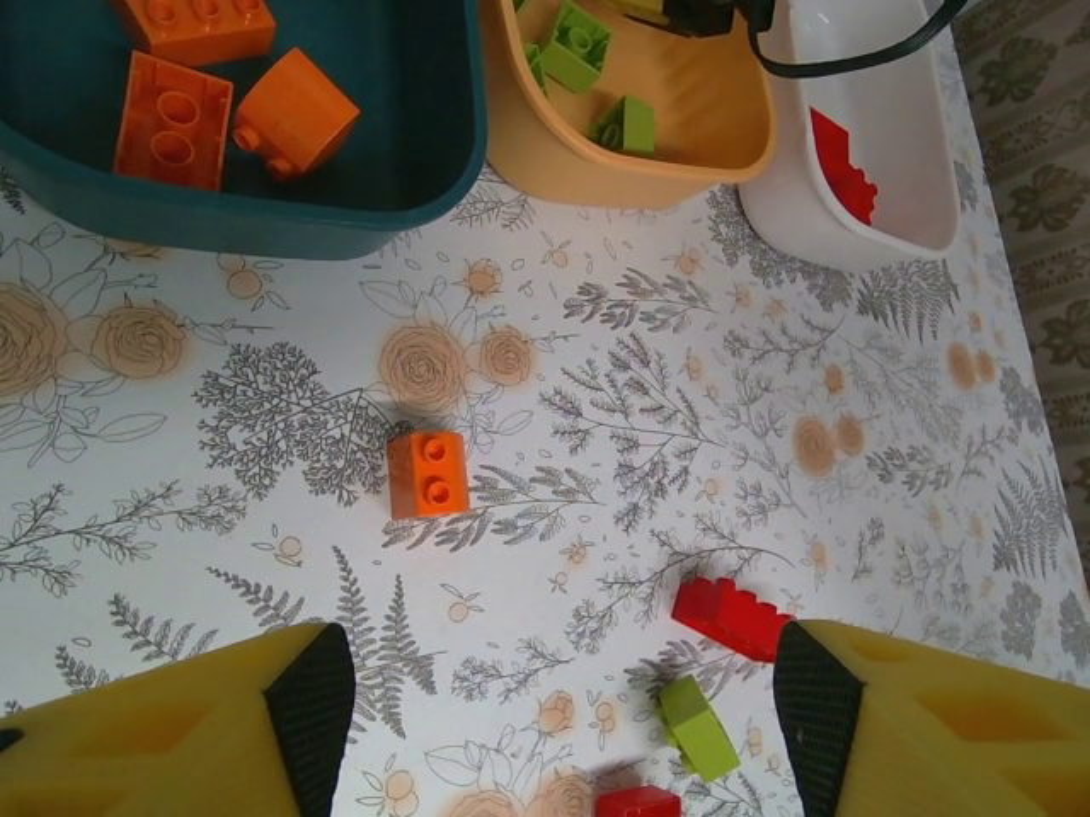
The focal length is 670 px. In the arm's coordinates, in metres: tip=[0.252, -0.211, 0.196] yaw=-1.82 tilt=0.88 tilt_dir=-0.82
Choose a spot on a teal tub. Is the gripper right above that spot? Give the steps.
Teal tub: pixel (258, 211)
Where the gripper would land: (290, 613)
Gap right in the image ≈ -0.033 m
Gap up in the image ≈ 0.118 m
Image right, in the arm's axes = (cos(yaw), sin(yaw)) = (cos(-1.82), sin(-1.82)) = (-0.247, -0.969)
Image up, in the arm's axes = (-sin(yaw), cos(yaw)) = (0.969, -0.247)
Move = gap right × image right + gap up × image up = -0.033 × (-0.247, -0.969) + 0.118 × (0.969, -0.247) = (0.122, 0.003) m
Target = tip + move = (0.252, -0.211) + (0.122, 0.003) = (0.374, -0.208) m
Length of the move = √(0.122² + 0.003²) = 0.122 m
Lined up (within 0.02 m)? 0.122 ≥ 0.02, so no
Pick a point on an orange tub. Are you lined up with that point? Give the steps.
Orange tub: pixel (656, 179)
Where the gripper would land: (290, 613)
Gap right in the image ≈ 0.134 m
Gap up in the image ≈ 0.192 m
Image right, in the arm's axes = (cos(yaw), sin(yaw)) = (cos(-1.82), sin(-1.82)) = (-0.247, -0.969)
Image up, in the arm's axes = (-sin(yaw), cos(yaw)) = (0.969, -0.247)
Move = gap right × image right + gap up × image up = 0.134 × (-0.247, -0.969) + 0.192 × (0.969, -0.247) = (0.153, -0.177) m
Target = tip + move = (0.252, -0.211) + (0.153, -0.177) = (0.405, -0.388) m
Length of the move = √(0.153² + (-0.177)²) = 0.234 m
Lined up (within 0.02 m)? 0.234 ≥ 0.02, so no
